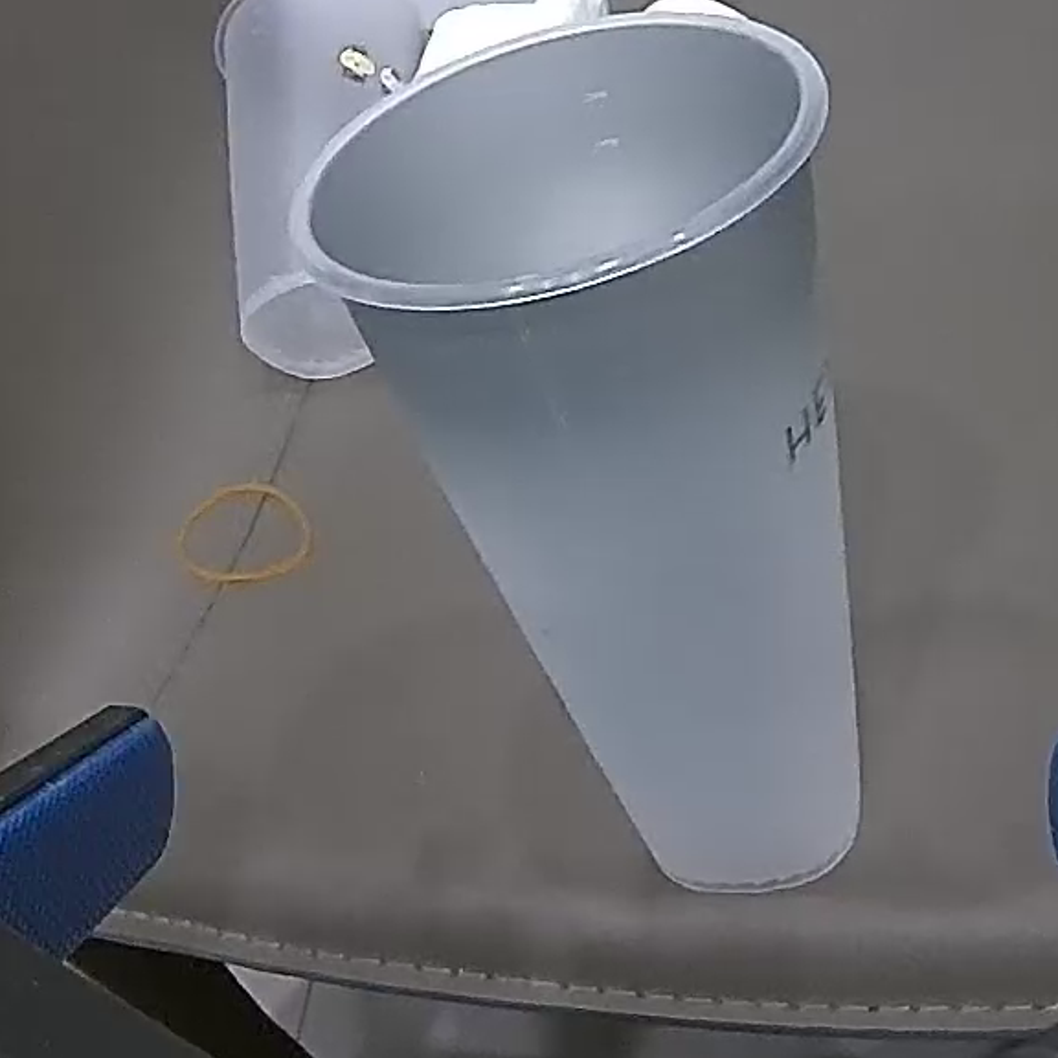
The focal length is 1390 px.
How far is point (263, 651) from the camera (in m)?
0.40
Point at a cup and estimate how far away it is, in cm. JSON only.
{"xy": [625, 447], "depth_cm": 19.6}
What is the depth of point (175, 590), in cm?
42.3
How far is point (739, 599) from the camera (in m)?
0.23
